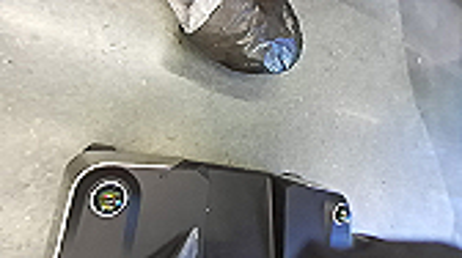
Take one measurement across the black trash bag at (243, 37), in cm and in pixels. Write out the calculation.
Physical span ≈ 31.9 cm
Edge pixels: (188, 37), (301, 37)
Span in pixels = 301 − 188 = 113 px
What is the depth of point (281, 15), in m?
0.683
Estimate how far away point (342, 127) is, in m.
1.103
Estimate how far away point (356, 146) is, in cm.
114.2
